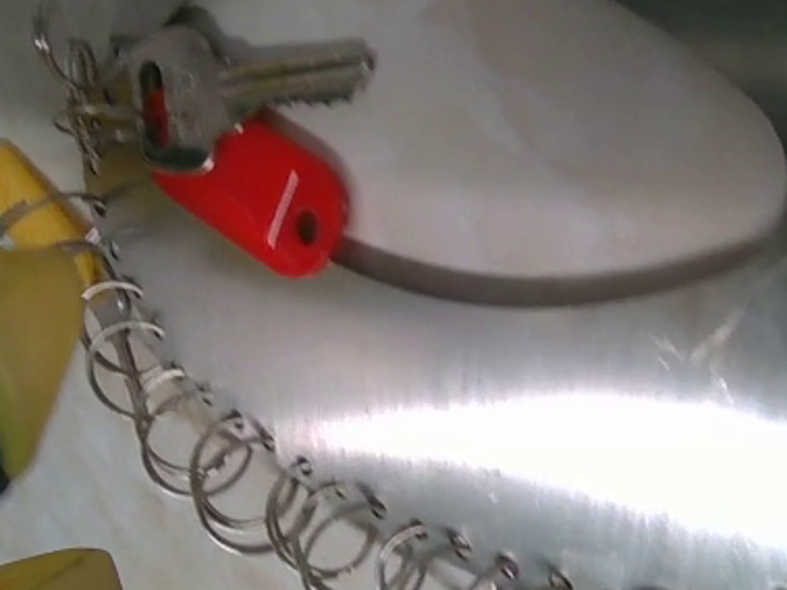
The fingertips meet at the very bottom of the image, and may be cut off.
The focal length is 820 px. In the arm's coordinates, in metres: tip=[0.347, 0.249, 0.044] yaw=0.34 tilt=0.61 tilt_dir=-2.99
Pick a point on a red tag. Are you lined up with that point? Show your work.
Red tag: at (270, 196)
Spot straight below the gripper: (644, 463)
Gap right in the image ≈ -0.067 m
Gap up in the image ≈ 0.032 m
Image right, in the arm's axes = (cos(yaw), sin(yaw)) = (cos(0.34), sin(0.34)) = (0.943, 0.333)
Image up, in the arm's axes = (-sin(yaw), cos(yaw)) = (-0.333, 0.943)
Move = gap right * image right + gap up * image up = -0.067 * (0.943, 0.333) + 0.032 * (-0.333, 0.943) = (-0.074, 0.008) m
New position = tip + move = (0.347, 0.249) + (-0.074, 0.008) = (0.273, 0.257) m
Length of the move = sqrt((-0.074)^2 + 0.008^2) = 0.074 m
Lined up (within 0.02 m)? 0.074 >= 0.02, so no
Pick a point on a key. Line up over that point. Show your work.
Key: at (192, 94)
Spot straight below the gripper: (644, 463)
Gap right in the image ≈ -0.085 m
Gap up in the image ≈ 0.048 m
Image right, in the arm's axes = (cos(yaw), sin(yaw)) = (cos(0.34), sin(0.34)) = (0.943, 0.333)
Image up, in the arm's axes = (-sin(yaw), cos(yaw)) = (-0.333, 0.943)
Move = gap right * image right + gap up * image up = -0.085 * (0.943, 0.333) + 0.048 * (-0.333, 0.943) = (-0.096, 0.017) m
New position = tip + move = (0.347, 0.249) + (-0.096, 0.017) = (0.251, 0.266) m
Length of the move = sqrt((-0.096)^2 + 0.017^2) = 0.097 m
Lined up already (within 0.02 m)? 0.097 >= 0.02, so no
